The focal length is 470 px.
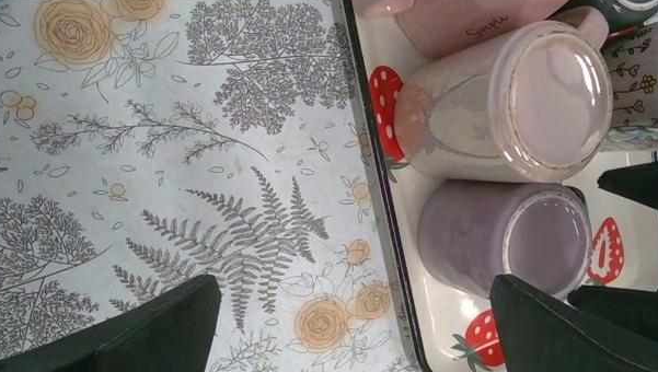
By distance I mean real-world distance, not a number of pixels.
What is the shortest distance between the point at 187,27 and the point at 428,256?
22.0cm

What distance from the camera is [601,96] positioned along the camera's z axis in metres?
0.25

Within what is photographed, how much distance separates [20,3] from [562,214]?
1.097 ft

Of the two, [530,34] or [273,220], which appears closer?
[530,34]

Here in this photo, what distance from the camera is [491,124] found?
0.767 ft

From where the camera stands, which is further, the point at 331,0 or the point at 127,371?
the point at 331,0

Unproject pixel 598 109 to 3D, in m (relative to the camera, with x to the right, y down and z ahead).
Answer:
(0.148, -0.042, 0.250)

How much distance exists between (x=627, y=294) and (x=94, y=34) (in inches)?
12.72

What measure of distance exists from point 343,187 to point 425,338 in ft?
0.43

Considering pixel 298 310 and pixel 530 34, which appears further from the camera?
pixel 298 310

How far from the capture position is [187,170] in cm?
30.3

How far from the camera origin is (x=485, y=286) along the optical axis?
0.939 feet

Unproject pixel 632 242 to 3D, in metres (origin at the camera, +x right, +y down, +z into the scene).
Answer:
(0.281, 0.052, 0.411)

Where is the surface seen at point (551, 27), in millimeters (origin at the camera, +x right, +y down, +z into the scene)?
(115, -81, 239)

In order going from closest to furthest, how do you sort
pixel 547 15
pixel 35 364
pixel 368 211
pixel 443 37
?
pixel 35 364 → pixel 547 15 → pixel 443 37 → pixel 368 211

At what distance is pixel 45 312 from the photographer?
0.28m

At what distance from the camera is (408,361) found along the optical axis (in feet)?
1.16

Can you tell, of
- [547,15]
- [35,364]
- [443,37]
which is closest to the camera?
[35,364]

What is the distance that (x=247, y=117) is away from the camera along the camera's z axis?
12.33 inches

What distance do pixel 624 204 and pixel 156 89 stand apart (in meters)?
0.40

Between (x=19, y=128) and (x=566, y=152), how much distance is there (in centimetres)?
30.2

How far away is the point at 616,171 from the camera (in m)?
0.28

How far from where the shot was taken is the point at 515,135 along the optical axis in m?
0.23
